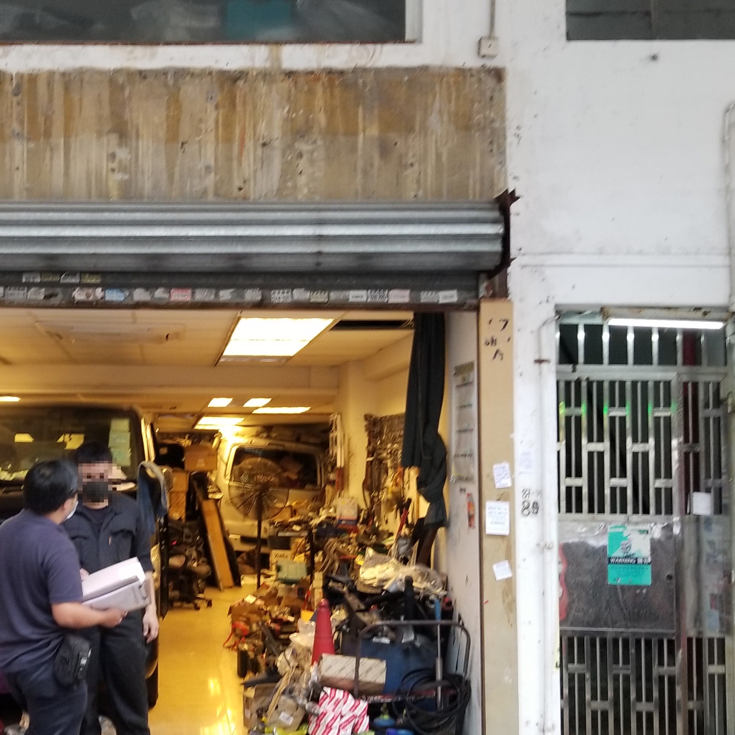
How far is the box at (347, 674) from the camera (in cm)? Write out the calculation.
Edges: (317, 671), (385, 678)
True size ≈ 33.8 cm
Apparent size = √((385 − 317)² + (678 − 671)²) = 68 px
Focal length ≈ 1170 px
Distance = focal length × true size ÷ apparent size = 1170 × 33.8 ÷ 68 = 581.6 cm
